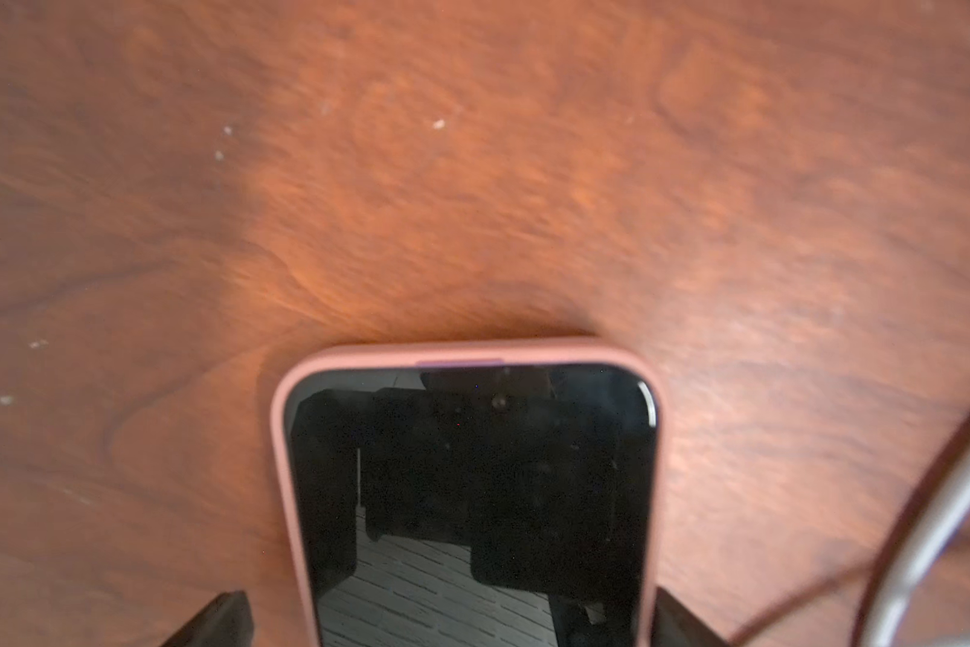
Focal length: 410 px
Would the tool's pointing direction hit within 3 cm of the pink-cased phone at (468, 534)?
Yes.
